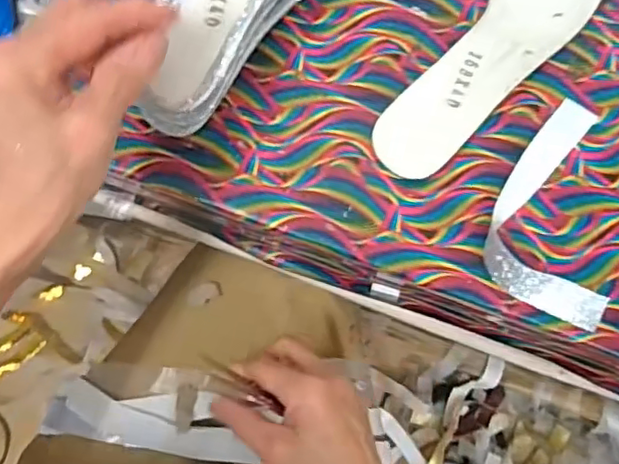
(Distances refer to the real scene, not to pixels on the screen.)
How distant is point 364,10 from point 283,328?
24.6cm

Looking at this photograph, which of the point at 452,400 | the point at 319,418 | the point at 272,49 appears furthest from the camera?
the point at 452,400

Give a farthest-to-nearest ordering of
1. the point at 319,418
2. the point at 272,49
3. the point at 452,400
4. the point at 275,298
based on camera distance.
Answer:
the point at 452,400 → the point at 275,298 → the point at 272,49 → the point at 319,418

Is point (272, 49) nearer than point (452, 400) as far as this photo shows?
Yes

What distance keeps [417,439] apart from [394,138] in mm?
742

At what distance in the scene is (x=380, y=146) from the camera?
403 millimetres

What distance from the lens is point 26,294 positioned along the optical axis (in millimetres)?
1060

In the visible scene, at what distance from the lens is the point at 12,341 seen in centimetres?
105.2

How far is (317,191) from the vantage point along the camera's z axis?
399 mm

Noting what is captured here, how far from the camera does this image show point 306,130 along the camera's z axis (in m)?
0.409

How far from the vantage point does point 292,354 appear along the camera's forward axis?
403mm

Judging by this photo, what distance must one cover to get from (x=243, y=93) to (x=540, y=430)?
85.7cm

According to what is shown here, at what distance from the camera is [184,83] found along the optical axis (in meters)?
0.355

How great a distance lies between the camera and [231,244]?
0.464 meters

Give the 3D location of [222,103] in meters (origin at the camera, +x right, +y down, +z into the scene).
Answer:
(-0.059, -0.088, 0.410)

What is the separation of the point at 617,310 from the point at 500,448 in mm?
692

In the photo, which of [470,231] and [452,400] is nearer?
[470,231]

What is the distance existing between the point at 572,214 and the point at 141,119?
0.292 m

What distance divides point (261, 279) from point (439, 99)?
0.190m

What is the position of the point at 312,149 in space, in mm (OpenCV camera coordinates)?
(2, -56, 406)

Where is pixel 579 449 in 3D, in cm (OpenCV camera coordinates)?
(43.3, 34.8, 99.4)

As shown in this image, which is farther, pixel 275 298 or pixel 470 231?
pixel 275 298

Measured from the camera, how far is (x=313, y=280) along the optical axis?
468 millimetres
